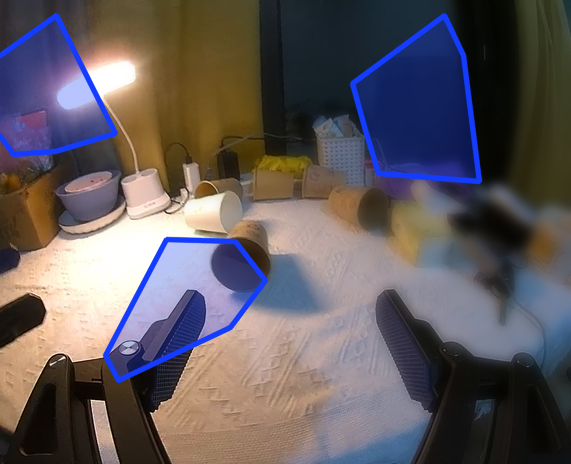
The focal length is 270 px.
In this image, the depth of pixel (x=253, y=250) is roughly 13 inches.
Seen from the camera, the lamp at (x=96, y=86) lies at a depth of 13 inches.
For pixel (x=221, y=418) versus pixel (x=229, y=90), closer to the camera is pixel (x=221, y=418).
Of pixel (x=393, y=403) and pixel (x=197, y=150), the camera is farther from pixel (x=197, y=150).
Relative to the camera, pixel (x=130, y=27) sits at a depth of 15 inches.
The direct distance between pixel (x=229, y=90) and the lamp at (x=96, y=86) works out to 11 inches.
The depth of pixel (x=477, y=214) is 16 inches.
